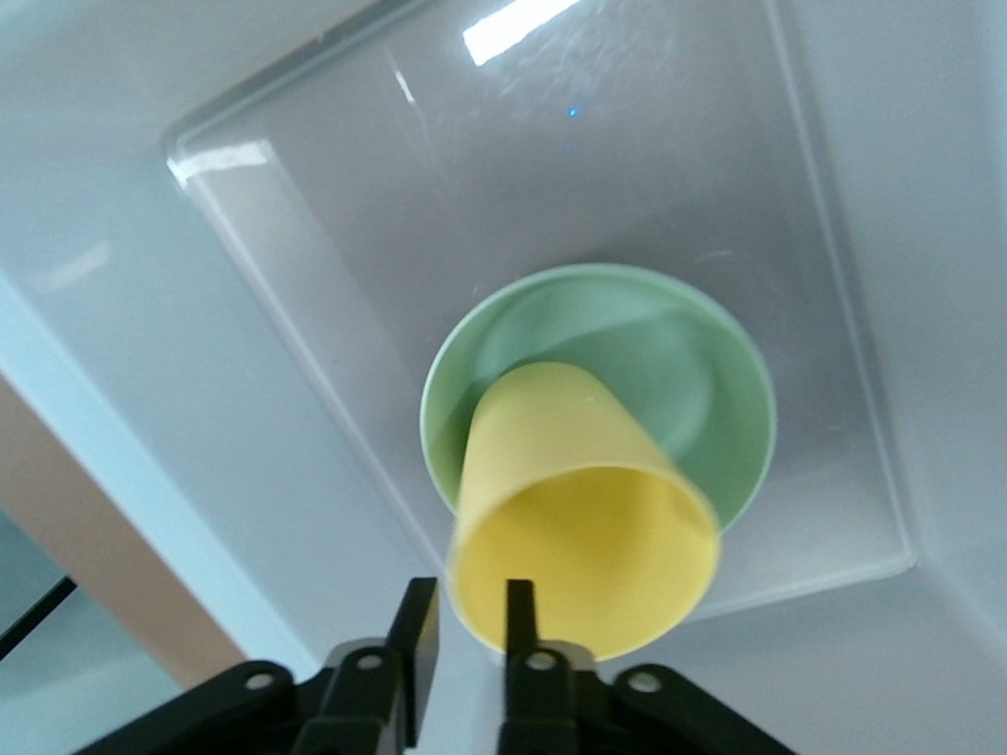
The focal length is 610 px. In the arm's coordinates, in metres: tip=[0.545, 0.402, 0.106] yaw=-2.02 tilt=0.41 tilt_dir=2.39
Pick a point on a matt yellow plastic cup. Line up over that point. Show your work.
Matt yellow plastic cup: at (543, 504)
Where the gripper would land: (480, 568)
Error right in the picture ≈ 0.014 m
Error up in the picture ≈ -0.025 m (as if seen from straight overhead; perspective puts the point's pixel above the landing spot)
Picture right, in the arm's axes = (cos(yaw), sin(yaw)) = (cos(-2.02), sin(-2.02)) = (-0.434, -0.901)
Picture up, in the arm's axes = (-sin(yaw), cos(yaw)) = (0.901, -0.434)
Move = error right * picture right + error up * picture up = 0.014 * (-0.434, -0.901) + (-0.025) * (0.901, -0.434) = (-0.029, -0.002) m
Target = tip + move = (0.545, 0.402) + (-0.029, -0.002) = (0.516, 0.400) m
Distance to move = sqrt((-0.029)^2 + (-0.002)^2) = 0.029 m
Lined up before moving (within 0.02 m)? 0.029 >= 0.02, so no
